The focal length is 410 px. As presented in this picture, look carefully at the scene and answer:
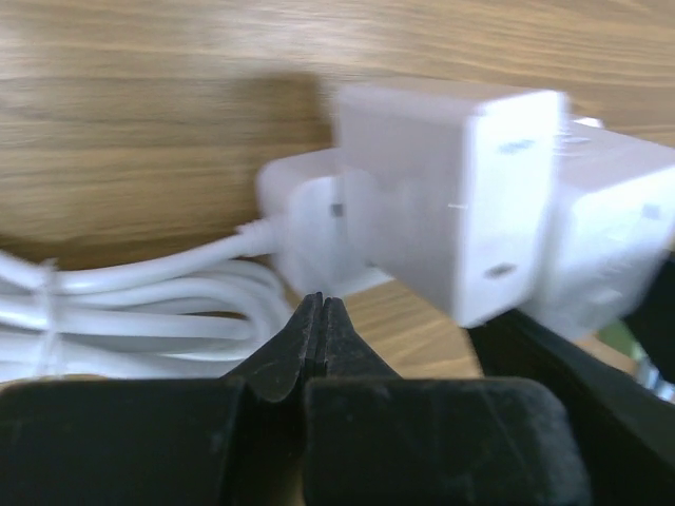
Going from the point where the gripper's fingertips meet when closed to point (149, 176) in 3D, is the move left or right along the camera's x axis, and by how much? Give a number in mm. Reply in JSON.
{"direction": "left", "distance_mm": 58}

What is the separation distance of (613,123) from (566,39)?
0.074 metres

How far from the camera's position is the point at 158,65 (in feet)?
0.412

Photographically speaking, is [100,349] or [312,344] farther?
[100,349]

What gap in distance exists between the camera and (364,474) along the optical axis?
0.030 m

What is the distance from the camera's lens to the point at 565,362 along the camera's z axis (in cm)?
10.1

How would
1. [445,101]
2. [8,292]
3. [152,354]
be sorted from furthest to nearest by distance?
[152,354] > [8,292] > [445,101]

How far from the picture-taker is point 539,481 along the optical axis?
2.9cm

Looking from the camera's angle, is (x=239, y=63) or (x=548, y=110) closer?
(x=548, y=110)

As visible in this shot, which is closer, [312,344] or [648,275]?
[312,344]

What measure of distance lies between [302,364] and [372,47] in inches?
4.91

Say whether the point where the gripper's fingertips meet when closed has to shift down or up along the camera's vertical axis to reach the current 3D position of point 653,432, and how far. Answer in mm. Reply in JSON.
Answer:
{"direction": "down", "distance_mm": 18}

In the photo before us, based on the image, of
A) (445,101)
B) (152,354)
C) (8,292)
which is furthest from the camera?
(152,354)

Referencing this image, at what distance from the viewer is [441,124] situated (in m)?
0.084

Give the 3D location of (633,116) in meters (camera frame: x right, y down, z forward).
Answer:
(0.179, -0.087, 0.250)

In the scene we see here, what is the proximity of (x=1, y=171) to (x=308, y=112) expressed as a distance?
0.321ft

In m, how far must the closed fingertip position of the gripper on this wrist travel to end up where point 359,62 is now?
0.091

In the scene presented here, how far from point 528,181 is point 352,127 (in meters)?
0.048

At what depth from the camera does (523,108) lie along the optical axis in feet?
0.272

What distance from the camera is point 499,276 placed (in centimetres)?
10.4

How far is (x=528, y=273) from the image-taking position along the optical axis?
110 millimetres

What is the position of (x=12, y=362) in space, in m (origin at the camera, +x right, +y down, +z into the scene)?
(-0.098, 0.031, 0.122)

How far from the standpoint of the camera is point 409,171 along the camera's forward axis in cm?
9.7

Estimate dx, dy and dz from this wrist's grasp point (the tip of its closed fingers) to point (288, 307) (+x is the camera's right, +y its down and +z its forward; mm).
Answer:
(-15, 3, 18)

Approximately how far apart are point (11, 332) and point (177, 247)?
0.055 metres

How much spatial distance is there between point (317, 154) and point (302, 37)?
0.130 ft

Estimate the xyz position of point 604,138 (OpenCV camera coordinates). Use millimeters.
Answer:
(87, -40, 134)
